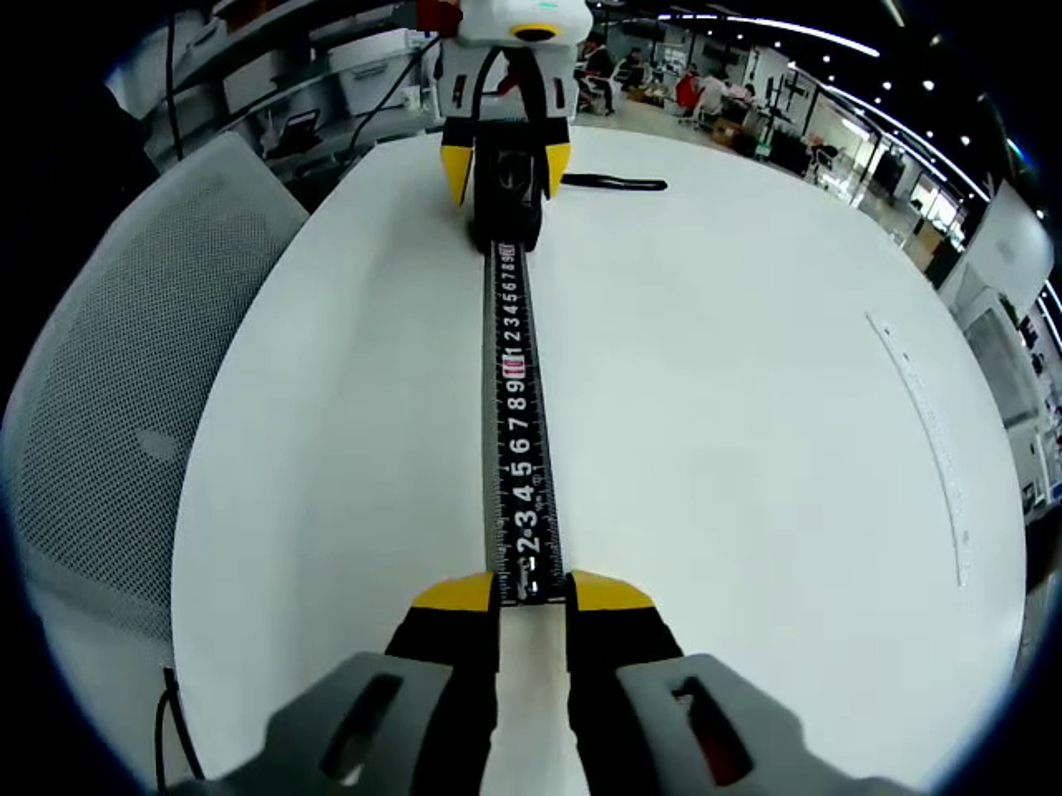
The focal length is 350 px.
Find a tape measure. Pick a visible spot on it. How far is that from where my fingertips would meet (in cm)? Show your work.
Where the fingertips would meet: pixel (548, 568), depth ≈ 12.5 cm
Tape measure: pixel (528, 564), depth ≈ 11.4 cm
Forward = object depth − fingertip depth = 11.4 − 12.5 = -1.1 cm
Right of the fingertips ≈ -0.7 cm
Down from the fingertips ≈ -0.7 cm
Total distance = √(forward² + right² + down²) = √((-1.1)² + (-0.7)² + (-0.7)²) = 1.5 cm
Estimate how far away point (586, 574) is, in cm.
10.4
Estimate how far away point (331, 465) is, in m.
0.150
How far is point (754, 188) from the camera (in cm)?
37.4
